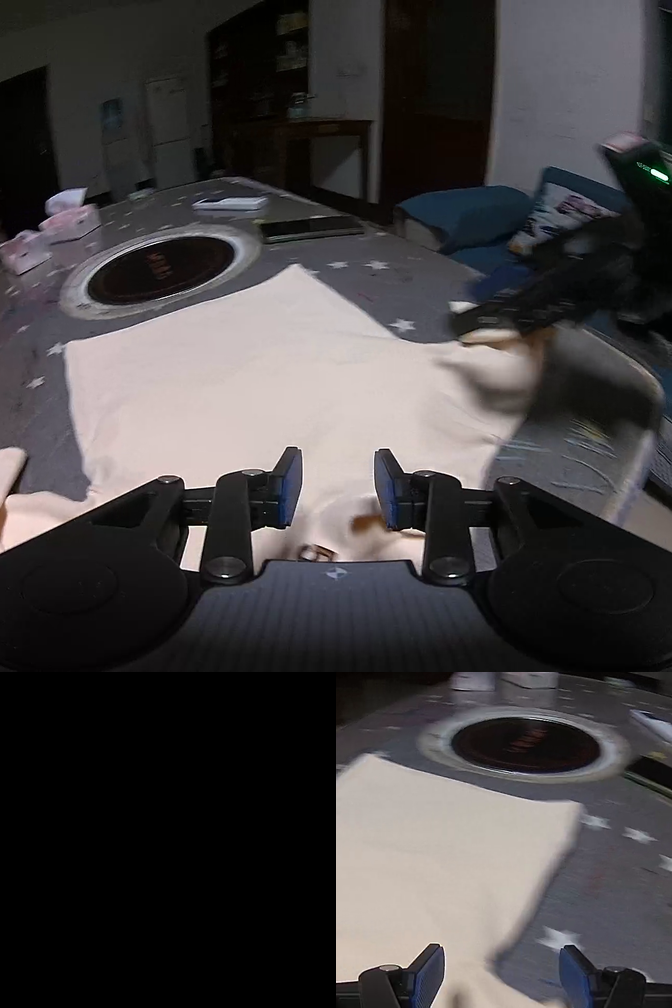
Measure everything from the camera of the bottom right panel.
Query: From where this photo was taken, how far away is the shirt located at (386, 860) (meters)?
Result: 0.288 m or so.
Query: what is distance of the spot at pixel (509, 893) to the camera
I need it in meters.
Result: About 0.260 m from the camera.
Query: What distance separates the spot at pixel (623, 709) from the camera (meters)?
Result: Estimated at 0.722 m.
Query: Which is farther out, the spot at pixel (472, 677) or the spot at pixel (411, 924)?
Result: The spot at pixel (472, 677) is more distant.
